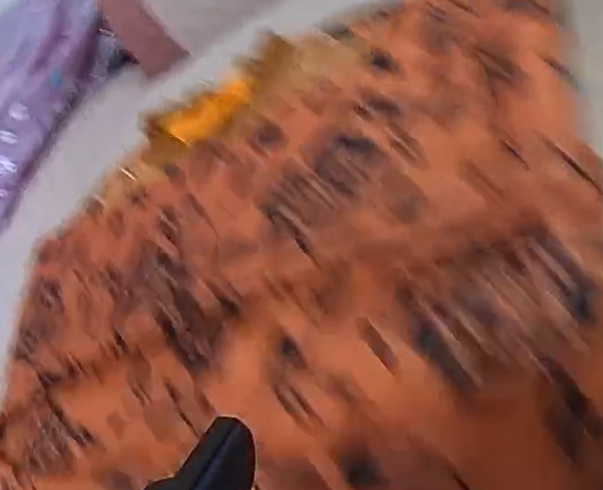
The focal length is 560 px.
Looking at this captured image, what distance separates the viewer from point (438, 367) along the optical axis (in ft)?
0.655

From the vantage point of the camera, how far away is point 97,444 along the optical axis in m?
0.320

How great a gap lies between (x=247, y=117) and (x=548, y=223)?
0.831 ft

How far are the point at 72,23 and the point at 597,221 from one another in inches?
29.19

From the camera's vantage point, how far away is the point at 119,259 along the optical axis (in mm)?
398

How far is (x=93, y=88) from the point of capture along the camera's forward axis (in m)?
0.756

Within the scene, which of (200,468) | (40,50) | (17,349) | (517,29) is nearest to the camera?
(200,468)

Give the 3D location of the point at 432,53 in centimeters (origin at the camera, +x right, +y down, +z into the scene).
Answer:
(7.2, -11.2, 30.8)

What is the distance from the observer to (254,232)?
0.313m

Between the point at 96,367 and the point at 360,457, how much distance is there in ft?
0.730

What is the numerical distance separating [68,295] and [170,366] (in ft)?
0.555

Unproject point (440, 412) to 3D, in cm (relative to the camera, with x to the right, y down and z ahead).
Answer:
(4.7, 5.9, 18.7)

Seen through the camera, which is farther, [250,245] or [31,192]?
[31,192]

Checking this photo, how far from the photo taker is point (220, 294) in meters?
0.305

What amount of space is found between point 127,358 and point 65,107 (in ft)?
1.749

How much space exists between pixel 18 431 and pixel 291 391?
26.9cm

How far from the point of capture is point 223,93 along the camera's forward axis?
0.446 meters

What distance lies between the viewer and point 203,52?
64.0cm

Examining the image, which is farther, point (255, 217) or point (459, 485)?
point (255, 217)

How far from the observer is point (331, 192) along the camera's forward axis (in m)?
0.290

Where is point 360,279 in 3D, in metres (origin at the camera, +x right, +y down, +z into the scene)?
(0.026, 0.016, 0.253)

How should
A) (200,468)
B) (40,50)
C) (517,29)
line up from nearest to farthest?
1. (200,468)
2. (517,29)
3. (40,50)

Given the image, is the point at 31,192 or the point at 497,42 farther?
the point at 31,192
